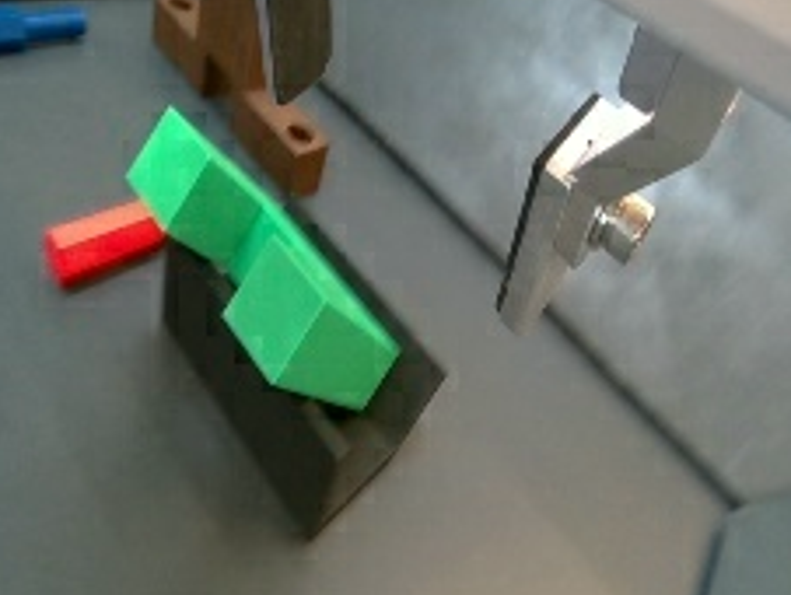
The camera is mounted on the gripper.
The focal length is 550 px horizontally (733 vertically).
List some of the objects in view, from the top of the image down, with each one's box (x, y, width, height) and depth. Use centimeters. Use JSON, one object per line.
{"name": "green plastic block", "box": [126, 108, 273, 302], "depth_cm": 19.2}
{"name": "red plastic peg", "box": [46, 200, 118, 87], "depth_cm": 27.9}
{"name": "black plastic holder", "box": [164, 214, 280, 325], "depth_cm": 22.0}

